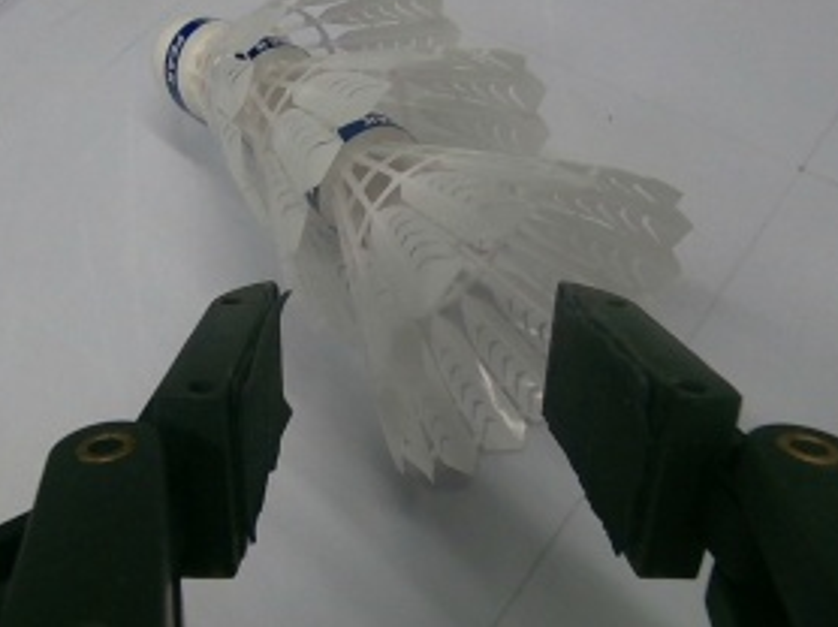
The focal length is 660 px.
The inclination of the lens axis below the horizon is 64°.
